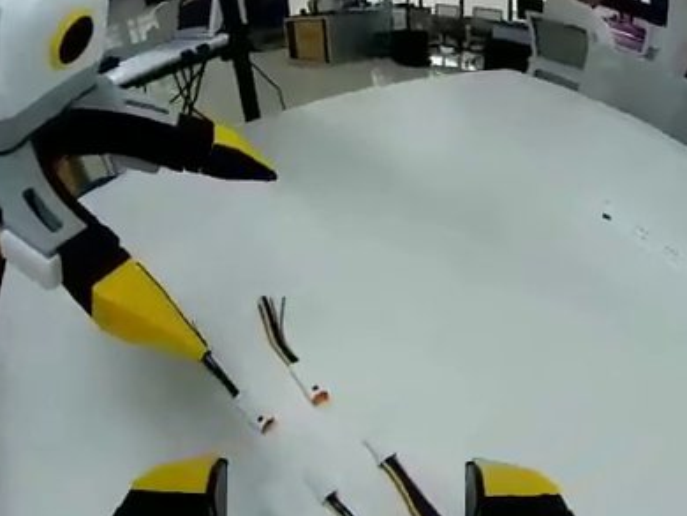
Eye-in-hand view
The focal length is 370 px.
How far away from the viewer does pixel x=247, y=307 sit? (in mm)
It's 253mm away.

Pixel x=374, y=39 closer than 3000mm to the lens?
No.

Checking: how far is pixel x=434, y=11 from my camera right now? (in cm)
470cm from the camera.

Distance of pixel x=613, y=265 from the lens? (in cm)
I'd say 26cm.

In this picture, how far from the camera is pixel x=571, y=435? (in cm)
I'd say 16cm.

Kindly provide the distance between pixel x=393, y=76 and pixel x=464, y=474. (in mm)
Straight line: 4358mm.

